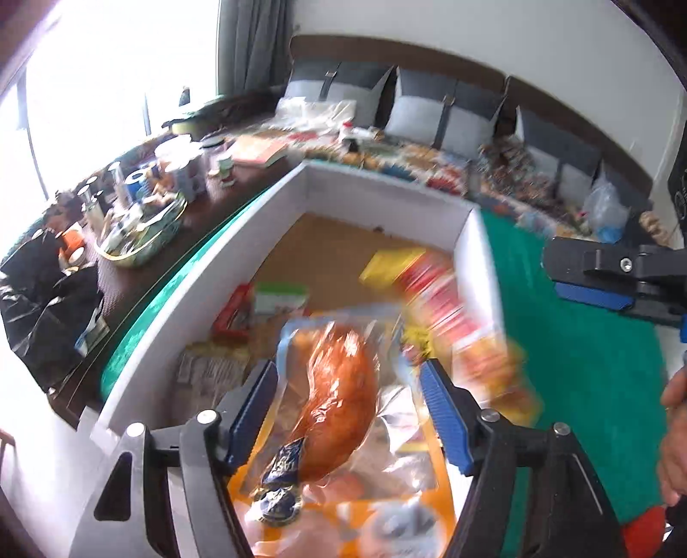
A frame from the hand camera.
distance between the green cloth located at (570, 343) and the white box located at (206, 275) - 583 millimetres.
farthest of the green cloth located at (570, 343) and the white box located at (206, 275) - The green cloth.
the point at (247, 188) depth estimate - 695 millimetres.
